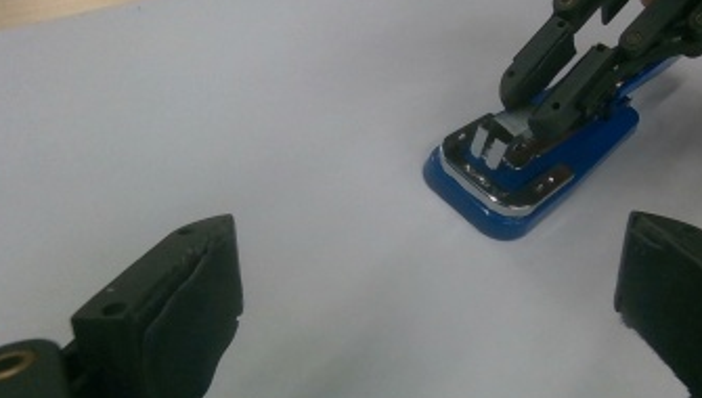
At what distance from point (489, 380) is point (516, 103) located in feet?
0.373

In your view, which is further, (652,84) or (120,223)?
(652,84)

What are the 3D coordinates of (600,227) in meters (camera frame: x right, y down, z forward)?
(0.118, 0.013, 0.206)

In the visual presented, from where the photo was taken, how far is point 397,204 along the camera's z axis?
20.8 cm

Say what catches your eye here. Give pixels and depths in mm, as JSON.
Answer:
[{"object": "blue stapler", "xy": [568, 166], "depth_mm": 210}]

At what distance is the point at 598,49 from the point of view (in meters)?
0.180

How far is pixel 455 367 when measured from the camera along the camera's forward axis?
0.159 metres

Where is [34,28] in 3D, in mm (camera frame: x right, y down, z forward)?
(-179, -97, 272)

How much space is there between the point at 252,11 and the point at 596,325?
27.1 centimetres

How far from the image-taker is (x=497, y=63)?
0.289 meters

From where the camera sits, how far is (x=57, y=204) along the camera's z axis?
195 millimetres

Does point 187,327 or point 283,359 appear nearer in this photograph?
point 187,327

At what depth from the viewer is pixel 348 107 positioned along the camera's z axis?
249mm

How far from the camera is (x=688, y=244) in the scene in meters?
0.075

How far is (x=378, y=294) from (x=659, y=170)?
0.175 meters

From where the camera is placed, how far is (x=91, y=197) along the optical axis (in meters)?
0.198

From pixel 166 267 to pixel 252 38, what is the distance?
239 mm

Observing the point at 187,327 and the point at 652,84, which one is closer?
the point at 187,327
